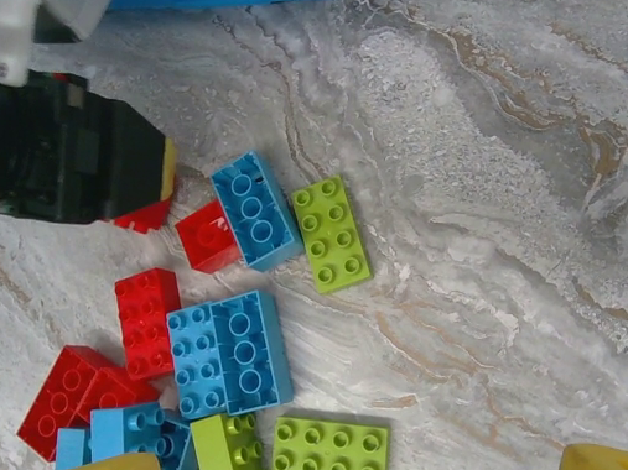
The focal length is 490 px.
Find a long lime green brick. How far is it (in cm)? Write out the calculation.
Pixel: (312, 449)
Edge pixels: (274, 447), (386, 459)
Apparent span = sqrt((386 - 274)**2 + (459 - 447)**2) = 113 px
Physical span ~ 6.2 cm
Distance = focal length * physical span / apparent span = 490 * 6.2 / 113 = 26.9 cm
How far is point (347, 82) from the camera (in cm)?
29.8
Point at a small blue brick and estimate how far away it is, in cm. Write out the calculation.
Pixel: (260, 219)
Edge pixels: (236, 161), (279, 264)
Apparent span = sqrt((279 - 236)**2 + (264 - 161)**2) = 112 px
Physical span ~ 6.7 cm
Distance = focal length * physical span / apparent span = 490 * 6.7 / 112 = 29.3 cm
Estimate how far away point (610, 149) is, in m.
0.252
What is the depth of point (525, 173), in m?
0.262
